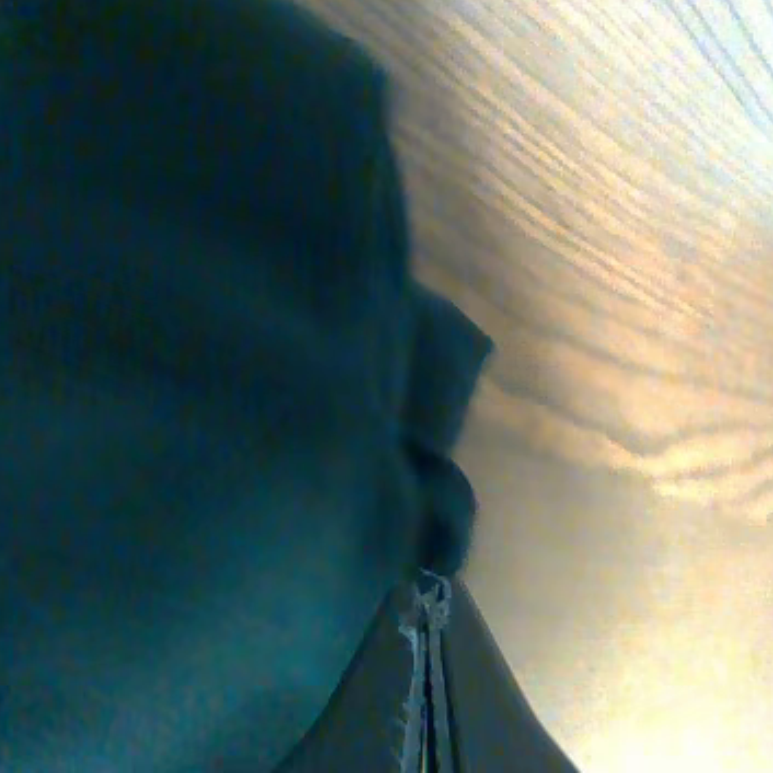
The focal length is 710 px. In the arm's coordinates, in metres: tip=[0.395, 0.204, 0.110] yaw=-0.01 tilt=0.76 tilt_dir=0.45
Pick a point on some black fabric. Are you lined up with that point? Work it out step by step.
Black fabric: pixel (99, 485)
Going straight down, the gripper lands at: (154, 478)
Gap right in the image ≈ -0.013 m
Gap up in the image ≈ 0.000 m
Image right, in the arm's axes = (cos(yaw), sin(yaw)) = (cos(-0.01), sin(-0.01)) = (1.000, -0.010)
Image up, in the arm's axes = (-sin(yaw), cos(yaw)) = (0.010, 1.000)
Move = gap right · image right + gap up · image up = -0.013 · (1.000, -0.010) + 0.000 · (0.010, 1.000) = (-0.013, 0.000) m
New position = tip + move = (0.395, 0.204) + (-0.013, 0.000) = (0.382, 0.204) m
Length of the move = √((-0.013)² + 0.000²) = 0.013 m
Lined up (within 0.02 m)? 0.013 < 0.02, so yes
